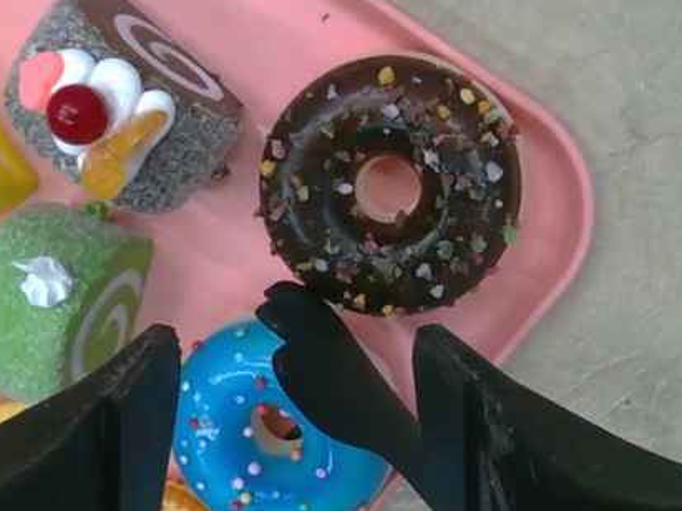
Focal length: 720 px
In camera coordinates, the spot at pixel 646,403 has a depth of 0.209 m.
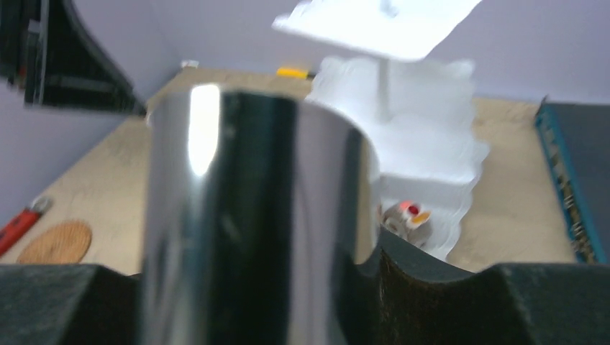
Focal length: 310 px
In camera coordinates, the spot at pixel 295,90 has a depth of 0.667 m.
